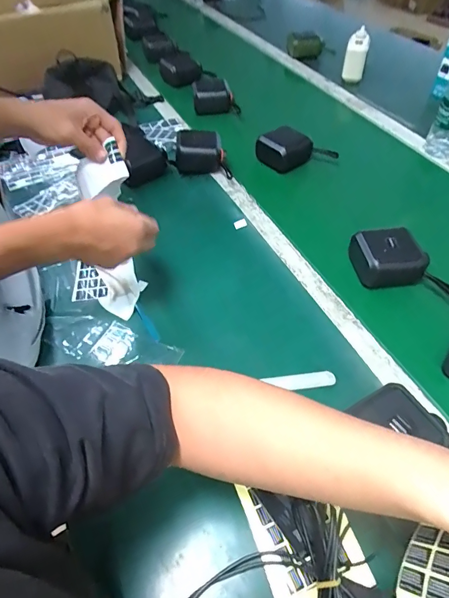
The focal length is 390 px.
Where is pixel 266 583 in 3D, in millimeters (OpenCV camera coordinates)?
(40, 270, 371)

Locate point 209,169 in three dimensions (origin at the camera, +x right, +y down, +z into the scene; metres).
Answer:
(-0.030, -0.265, 0.798)

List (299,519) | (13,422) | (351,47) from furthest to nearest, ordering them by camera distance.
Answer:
(351,47), (299,519), (13,422)

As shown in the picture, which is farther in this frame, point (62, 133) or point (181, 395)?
point (62, 133)

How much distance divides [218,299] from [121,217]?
0.247 metres

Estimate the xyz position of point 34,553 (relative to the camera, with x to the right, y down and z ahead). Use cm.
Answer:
(-10.1, 13.5, 20.7)

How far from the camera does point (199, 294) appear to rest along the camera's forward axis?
66.4 centimetres

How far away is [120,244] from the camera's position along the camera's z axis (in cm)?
47.1

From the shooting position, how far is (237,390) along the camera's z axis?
1.027 feet

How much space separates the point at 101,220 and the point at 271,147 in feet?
1.516

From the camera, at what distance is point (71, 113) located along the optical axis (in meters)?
0.550

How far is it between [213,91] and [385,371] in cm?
82.0

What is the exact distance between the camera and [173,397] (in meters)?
0.319

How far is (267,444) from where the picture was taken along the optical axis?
278 millimetres

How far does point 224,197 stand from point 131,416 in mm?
531

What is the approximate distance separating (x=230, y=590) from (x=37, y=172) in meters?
0.822

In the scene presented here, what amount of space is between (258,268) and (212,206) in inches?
5.82

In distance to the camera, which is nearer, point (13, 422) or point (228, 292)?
point (13, 422)

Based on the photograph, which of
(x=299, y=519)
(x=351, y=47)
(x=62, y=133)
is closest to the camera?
(x=299, y=519)

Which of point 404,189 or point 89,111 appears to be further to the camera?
point 404,189

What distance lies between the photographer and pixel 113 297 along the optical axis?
1.974 ft

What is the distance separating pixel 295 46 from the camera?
1.133 metres

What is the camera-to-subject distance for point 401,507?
0.757 ft
